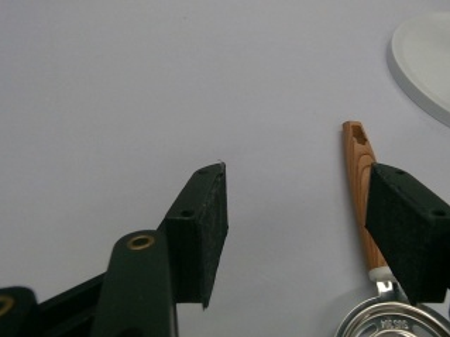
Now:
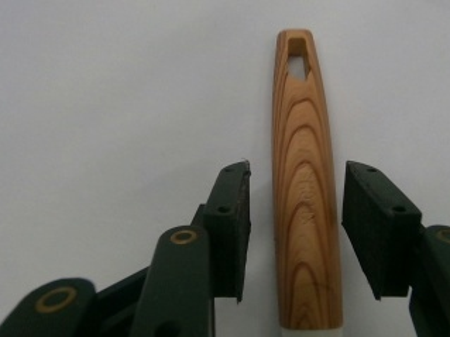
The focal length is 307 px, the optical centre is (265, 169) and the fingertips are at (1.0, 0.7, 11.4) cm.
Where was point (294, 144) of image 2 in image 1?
[362, 180]
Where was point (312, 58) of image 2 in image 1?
[366, 136]
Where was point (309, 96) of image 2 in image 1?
[368, 152]
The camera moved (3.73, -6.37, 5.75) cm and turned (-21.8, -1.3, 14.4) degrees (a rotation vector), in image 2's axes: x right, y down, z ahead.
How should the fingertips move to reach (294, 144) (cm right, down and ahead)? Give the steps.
Same point in image 1: (362, 180)
Lens distortion: small
With the camera's turn undone = (362, 180) rotated by (21.8, 1.3, -14.4) degrees = (362, 31)
Disparity in y = 31 - 144 = -113 px
Pixels from centre = 31 - 169 = -138 px
Depth = (focal length × move down - pixels from centre × move ahead) / disparity = (307 × (-6.37) - (-138) × 5.75) / (-113) = (-1955.59 - (-793.5)) / (-113) = -1162.09 / (-113) = 10.3 cm
Right of the camera = (x - centre x) × depth / focal length = (294 - 265) × 10.3 / 307 = 1.0 cm
Down from the camera = (y - centre y) × depth / focal length = (144 - 169) × 10.3 / 307 = -0.8 cm
Offset = (right, down, depth) - fingertips = (1.0, -0.8, 10.3) - (1.0, 0.7, 11.4) = (0.0, -1.5, -1.1) cm
Is that point where the fingertips would close? no
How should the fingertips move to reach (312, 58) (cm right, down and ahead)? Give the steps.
Same point in image 1: (366, 136)
Lens distortion: small
With the camera's turn undone = (366, 136) rotated by (21.8, 1.3, -14.4) degrees = (360, -24)
Disparity in y = -24 - 58 = -82 px
Pixels from centre = -24 - 169 = -193 px
Depth = (focal length × move down - pixels from centre × move ahead) / disparity = (307 × (-6.37) - (-193) × 5.75) / (-82) = (-1955.59 - (-1109.75)) / (-82) = -845.84 / (-82) = 10.3 cm
Right of the camera = (x - centre x) × depth / focal length = (312 - 265) × 10.3 / 307 = 1.6 cm
Down from the camera = (y - centre y) × depth / focal length = (58 - 169) × 10.3 / 307 = -3.7 cm
Offset = (right, down, depth) - fingertips = (1.6, -3.7, 10.3) - (1.0, 0.7, 11.4) = (0.6, -4.4, -1.1) cm
Is that point where the fingertips would close? no
